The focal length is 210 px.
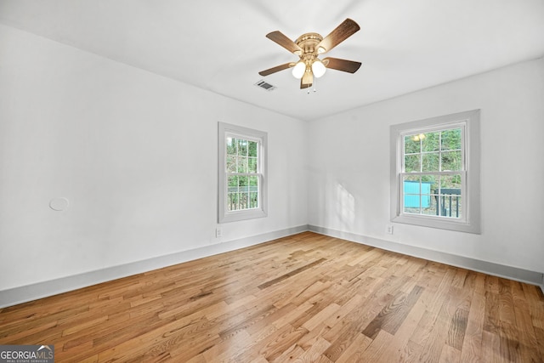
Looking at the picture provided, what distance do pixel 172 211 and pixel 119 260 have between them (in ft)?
2.65

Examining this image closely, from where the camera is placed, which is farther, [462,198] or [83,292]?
[462,198]

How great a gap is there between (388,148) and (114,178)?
4.06 m

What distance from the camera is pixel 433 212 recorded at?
3.17 metres

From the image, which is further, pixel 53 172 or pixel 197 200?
pixel 197 200

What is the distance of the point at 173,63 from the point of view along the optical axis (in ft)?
8.30

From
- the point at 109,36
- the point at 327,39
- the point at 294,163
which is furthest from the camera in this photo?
the point at 294,163

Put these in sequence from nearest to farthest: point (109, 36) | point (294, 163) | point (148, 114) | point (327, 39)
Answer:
point (327, 39), point (109, 36), point (148, 114), point (294, 163)

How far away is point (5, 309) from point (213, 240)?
206 centimetres

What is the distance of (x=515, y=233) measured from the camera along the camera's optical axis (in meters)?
2.48

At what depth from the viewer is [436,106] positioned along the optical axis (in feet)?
10.0

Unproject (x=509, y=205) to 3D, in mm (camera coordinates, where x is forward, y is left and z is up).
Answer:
(2525, -2902, -291)

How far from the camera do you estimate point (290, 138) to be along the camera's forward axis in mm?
4508

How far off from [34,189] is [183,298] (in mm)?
1814

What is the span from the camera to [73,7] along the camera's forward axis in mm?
1729

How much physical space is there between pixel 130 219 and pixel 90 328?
118 cm

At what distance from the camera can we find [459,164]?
2.93m

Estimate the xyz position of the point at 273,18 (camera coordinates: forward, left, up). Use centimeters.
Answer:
(182, -1, 144)

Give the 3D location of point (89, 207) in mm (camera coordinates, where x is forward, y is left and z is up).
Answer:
(2299, 2027, -293)

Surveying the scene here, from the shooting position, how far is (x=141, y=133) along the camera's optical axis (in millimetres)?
2652

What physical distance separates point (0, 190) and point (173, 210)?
5.02 feet

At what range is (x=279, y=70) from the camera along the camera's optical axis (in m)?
2.15

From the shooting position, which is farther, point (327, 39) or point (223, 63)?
point (223, 63)
